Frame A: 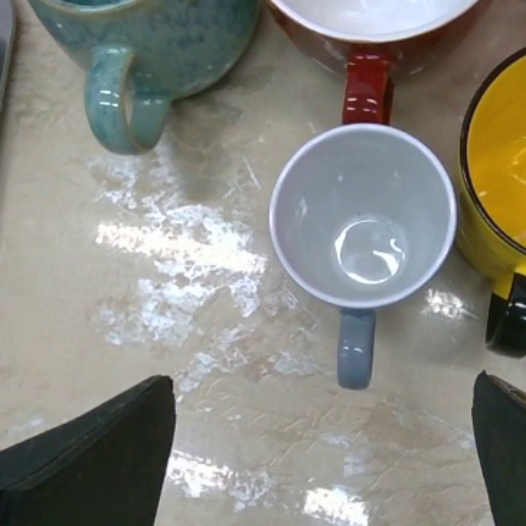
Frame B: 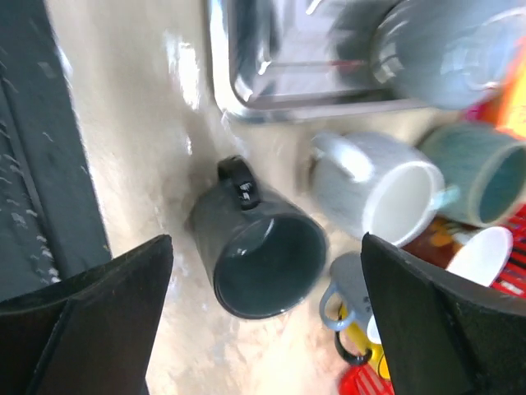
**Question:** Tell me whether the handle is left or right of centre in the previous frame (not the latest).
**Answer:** left

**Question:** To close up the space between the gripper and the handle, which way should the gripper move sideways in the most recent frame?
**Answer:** right

